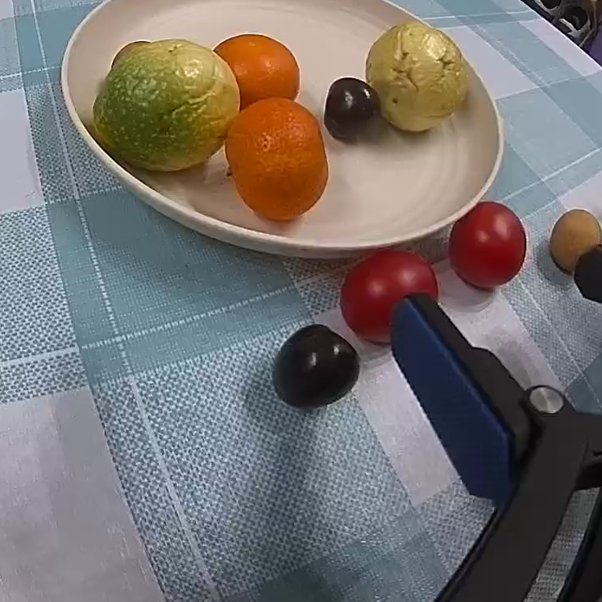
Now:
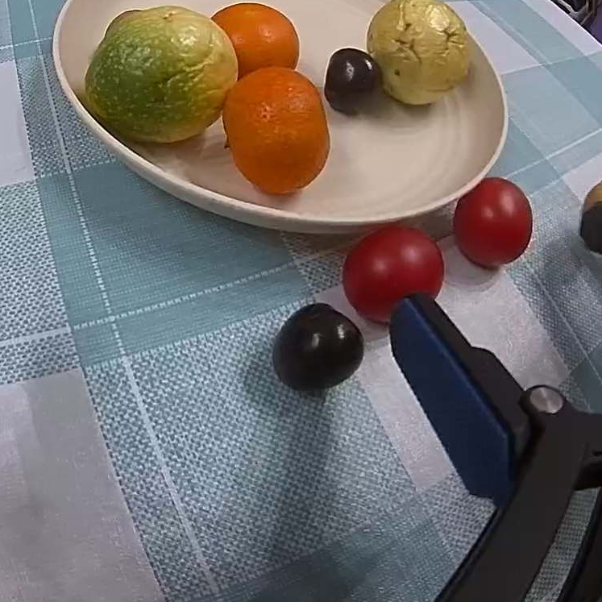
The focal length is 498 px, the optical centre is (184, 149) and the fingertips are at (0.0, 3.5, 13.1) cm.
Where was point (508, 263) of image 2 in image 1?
[503, 283]
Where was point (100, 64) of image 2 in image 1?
[107, 95]
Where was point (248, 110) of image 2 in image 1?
[249, 139]
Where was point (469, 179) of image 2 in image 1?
[464, 203]
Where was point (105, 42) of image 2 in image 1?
[113, 73]
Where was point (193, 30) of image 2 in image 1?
[196, 63]
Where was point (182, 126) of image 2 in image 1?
[186, 155]
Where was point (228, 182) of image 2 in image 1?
[230, 209]
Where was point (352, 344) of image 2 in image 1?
[348, 364]
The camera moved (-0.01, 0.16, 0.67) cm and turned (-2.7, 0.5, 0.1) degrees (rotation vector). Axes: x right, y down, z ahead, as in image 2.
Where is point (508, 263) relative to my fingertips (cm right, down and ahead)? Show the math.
In image 1: (503, 283)
Lens distortion: large, but it has little effect on this depth
With the camera's turn undone = (503, 283) rotated by (2.7, -0.5, -0.1) degrees = (494, 257)
Shift in x = 494 - 508 = -14 px
Pixels from centre = 494 - 184 = 310 px
Depth = (focal length * move right - pixels from centre * move ahead) / shift = (498 * (-0.01) - 310 * 0.67) / (-14) = (-4.98 - 207.7) / (-14) = -212.68 / (-14) = 15.2 cm
Right of the camera: about 12.0 cm
Down from the camera: about 4.2 cm
Offset = (right, down, depth) - fingertips = (12.0, 4.2, 15.2) - (0.0, 3.5, 13.1) = (12.0, 0.7, 2.1) cm
If I closed now, would that point be between the fingertips? no
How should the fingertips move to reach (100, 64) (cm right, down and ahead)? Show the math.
In image 1: (107, 95)
Lens distortion: small
With the camera's turn undone = (107, 95) rotated by (2.7, -0.5, -0.1) degrees = (102, 71)
Shift in y = 71 - 64 = 7 px, too small to triangulate
Depth: about 16.1 cm
Right of the camera = (x - centre x) * depth / focal length = (100 - 184) * 16.1 / 498 = -2.7 cm
Down from the camera = (y - centre y) * depth / focal length = (64 - 149) * 16.1 / 498 = -2.7 cm
Offset = (right, down, depth) - fingertips = (-2.7, -2.7, 16.1) - (0.0, 3.5, 13.1) = (-2.7, -6.2, 3.0) cm
If I closed now, would that point be between the fingertips? no
